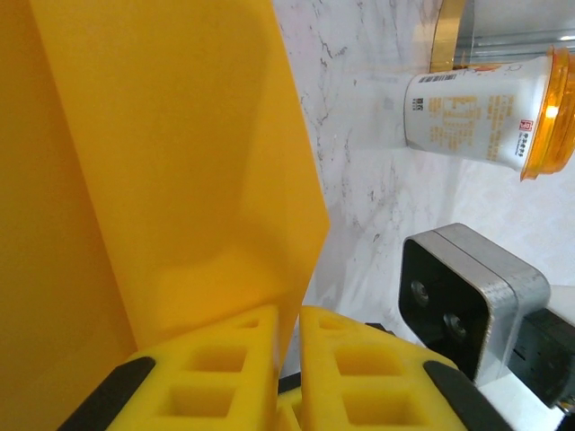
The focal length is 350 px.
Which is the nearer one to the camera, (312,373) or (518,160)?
(312,373)

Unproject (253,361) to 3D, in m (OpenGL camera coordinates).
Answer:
(-0.006, -0.027, -0.063)

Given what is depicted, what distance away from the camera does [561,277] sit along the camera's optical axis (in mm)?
578

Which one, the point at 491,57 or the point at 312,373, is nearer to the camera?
the point at 312,373

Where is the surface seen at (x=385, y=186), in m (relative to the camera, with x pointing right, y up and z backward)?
(0.077, 0.021, -0.273)

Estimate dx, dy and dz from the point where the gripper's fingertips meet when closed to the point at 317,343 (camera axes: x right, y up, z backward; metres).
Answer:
(0.005, 0.004, 0.025)

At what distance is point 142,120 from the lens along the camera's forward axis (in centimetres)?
7.3

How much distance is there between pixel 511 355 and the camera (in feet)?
0.354

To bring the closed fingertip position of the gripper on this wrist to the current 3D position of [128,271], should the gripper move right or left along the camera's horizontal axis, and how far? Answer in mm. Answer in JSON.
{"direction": "left", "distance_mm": 37}

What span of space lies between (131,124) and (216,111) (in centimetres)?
1.9

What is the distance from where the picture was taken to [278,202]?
0.097 meters

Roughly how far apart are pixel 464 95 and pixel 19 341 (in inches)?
11.12

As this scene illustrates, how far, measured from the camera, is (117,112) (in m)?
0.070

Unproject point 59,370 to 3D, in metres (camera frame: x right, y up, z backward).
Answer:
(-0.048, -0.033, -0.074)

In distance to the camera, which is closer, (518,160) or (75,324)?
(75,324)

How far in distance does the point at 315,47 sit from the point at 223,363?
126 mm

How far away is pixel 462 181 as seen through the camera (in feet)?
2.205

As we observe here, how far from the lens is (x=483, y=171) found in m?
0.655

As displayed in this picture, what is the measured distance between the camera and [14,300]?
0.212 feet

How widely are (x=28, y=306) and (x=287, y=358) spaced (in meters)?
0.125

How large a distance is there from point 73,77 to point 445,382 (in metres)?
0.086

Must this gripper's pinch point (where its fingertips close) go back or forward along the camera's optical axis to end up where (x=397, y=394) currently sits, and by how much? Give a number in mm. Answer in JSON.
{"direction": "back", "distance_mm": 38}

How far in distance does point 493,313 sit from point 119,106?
11.1cm

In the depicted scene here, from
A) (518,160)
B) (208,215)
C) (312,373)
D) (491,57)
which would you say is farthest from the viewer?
(491,57)

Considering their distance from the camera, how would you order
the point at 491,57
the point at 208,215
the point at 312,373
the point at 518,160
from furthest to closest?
1. the point at 491,57
2. the point at 518,160
3. the point at 208,215
4. the point at 312,373

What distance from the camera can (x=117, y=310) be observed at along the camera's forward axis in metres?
0.084

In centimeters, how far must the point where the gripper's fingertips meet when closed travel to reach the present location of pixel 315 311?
1.3
